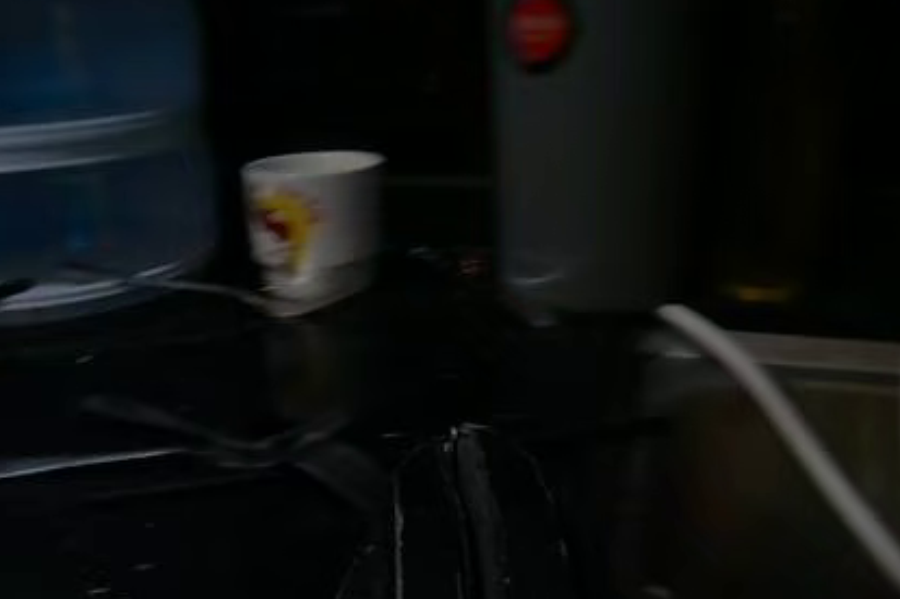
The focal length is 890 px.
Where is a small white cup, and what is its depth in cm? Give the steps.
Location: (309, 200)
Edges: (250, 231), (378, 231)
Span in the image = 378 − 250 = 128 px
Actual span ≈ 7.9 cm
Depth = focal length × actual span ÷ span in the image = 890 × 7.9 ÷ 128 = 54.9 cm
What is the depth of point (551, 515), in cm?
8.5
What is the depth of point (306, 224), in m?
0.53
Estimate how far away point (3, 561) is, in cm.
30.6
